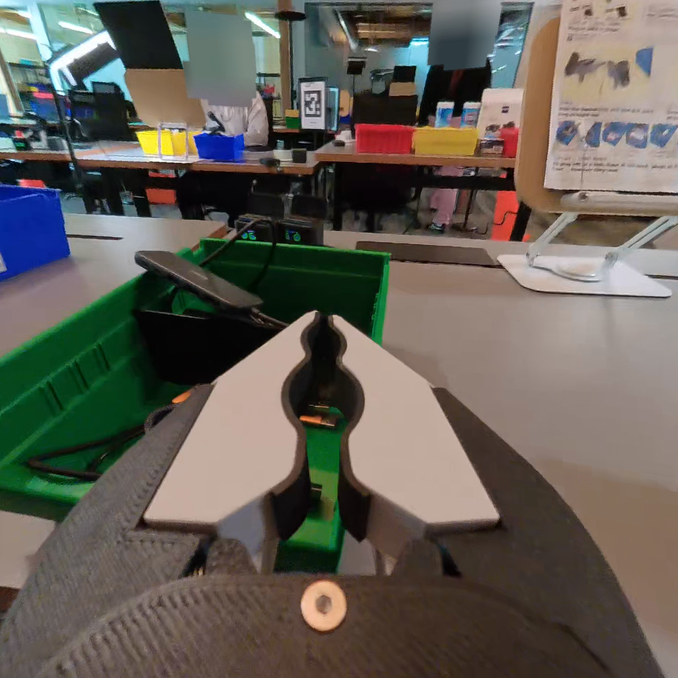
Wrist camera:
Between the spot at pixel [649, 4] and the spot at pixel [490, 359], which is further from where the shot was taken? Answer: The spot at pixel [649, 4], by depth.
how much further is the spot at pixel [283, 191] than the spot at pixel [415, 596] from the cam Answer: 1875 mm behind.
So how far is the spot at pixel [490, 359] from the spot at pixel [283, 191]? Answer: Looks like 1755 mm.
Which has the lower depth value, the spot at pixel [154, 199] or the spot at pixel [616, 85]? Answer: The nearer one is the spot at pixel [616, 85].
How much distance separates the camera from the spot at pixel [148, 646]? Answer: Estimated at 45 mm.
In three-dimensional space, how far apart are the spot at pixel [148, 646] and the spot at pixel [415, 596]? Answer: That's roughly 35 mm.
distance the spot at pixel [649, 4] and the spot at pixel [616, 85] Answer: About 103 mm apart.
